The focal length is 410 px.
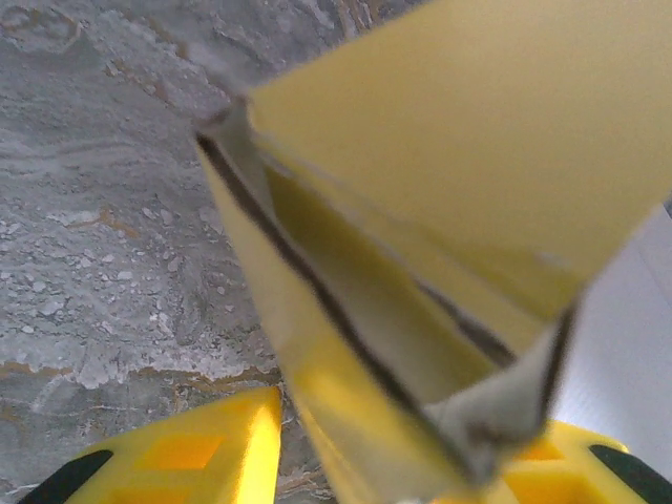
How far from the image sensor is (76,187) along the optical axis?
0.14 meters

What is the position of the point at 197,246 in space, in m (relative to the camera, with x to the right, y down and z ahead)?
(-0.051, -0.002, 0.147)

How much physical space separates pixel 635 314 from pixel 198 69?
244 millimetres

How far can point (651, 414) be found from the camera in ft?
0.70

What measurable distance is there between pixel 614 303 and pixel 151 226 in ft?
0.74

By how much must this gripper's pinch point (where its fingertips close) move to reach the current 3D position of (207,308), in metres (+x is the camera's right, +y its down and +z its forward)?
(-0.049, -0.015, 0.053)

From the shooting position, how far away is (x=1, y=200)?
0.421 ft

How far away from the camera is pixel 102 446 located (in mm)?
66

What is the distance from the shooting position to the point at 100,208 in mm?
137

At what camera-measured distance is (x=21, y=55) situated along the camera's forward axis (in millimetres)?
135

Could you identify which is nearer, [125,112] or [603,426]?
[125,112]

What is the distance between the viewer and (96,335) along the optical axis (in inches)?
5.23

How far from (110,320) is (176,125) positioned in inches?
2.83

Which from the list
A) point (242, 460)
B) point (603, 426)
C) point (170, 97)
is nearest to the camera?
point (242, 460)

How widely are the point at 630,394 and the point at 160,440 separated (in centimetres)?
23.3

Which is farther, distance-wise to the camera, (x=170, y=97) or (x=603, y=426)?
(x=603, y=426)

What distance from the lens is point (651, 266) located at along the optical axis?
22.7 centimetres

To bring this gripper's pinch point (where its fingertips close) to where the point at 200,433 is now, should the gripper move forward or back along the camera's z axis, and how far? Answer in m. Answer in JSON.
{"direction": "back", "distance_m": 0.022}

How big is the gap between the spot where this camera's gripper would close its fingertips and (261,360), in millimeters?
65

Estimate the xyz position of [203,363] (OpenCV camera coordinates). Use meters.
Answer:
(-0.048, 0.039, 0.143)

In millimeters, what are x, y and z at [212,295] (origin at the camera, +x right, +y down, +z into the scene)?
(-46, 15, 147)

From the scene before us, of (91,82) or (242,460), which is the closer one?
(242,460)

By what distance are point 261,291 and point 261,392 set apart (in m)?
0.06

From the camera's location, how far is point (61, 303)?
131mm

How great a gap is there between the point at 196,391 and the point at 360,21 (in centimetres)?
16.6

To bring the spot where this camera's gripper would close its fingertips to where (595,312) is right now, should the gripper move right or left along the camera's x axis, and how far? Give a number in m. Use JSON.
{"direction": "right", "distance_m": 0.129}

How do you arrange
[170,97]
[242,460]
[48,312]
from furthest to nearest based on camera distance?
[170,97] > [48,312] > [242,460]
